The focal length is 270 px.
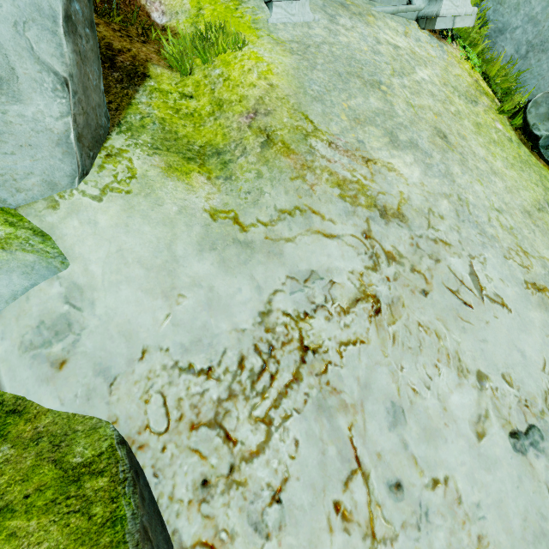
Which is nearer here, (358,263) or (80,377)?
(80,377)

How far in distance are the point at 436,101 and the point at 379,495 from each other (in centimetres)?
415

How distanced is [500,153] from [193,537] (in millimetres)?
4889

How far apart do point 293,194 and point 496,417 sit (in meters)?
2.34

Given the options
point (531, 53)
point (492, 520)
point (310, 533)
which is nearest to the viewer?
point (310, 533)

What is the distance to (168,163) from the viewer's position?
2273 millimetres

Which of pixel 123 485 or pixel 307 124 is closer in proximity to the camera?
pixel 123 485

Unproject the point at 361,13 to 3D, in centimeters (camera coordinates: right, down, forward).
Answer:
(120, -360, 378)

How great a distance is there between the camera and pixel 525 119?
12.4 feet

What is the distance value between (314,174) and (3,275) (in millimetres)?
2344

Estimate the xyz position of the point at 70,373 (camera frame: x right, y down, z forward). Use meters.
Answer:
(-1.28, 0.62, 1.72)

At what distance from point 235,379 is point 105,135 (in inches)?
84.5

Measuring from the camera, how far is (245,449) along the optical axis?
1.76 metres

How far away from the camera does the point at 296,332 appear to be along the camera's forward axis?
2.05 meters

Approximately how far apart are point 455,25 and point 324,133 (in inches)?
136

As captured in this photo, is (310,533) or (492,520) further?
(492,520)

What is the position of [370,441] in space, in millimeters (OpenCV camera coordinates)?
(674, 1175, 1934)

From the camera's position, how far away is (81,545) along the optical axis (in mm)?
1243

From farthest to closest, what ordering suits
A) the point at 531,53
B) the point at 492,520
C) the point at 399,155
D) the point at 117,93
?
the point at 531,53 → the point at 399,155 → the point at 117,93 → the point at 492,520

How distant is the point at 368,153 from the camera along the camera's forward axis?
2.67m

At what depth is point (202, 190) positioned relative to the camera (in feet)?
7.47

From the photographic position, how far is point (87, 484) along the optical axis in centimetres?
142

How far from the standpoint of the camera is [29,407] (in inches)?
65.2
